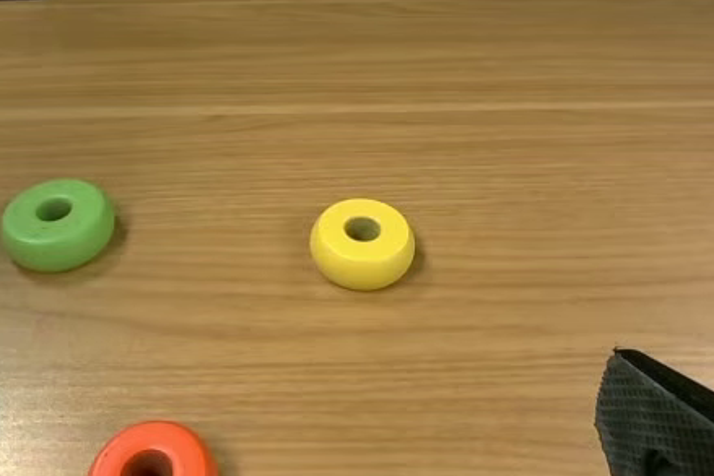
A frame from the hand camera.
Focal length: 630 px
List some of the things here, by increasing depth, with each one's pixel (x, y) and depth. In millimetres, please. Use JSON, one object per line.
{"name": "yellow ring", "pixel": [365, 244], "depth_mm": 289}
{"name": "light green ring", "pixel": [57, 225], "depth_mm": 298}

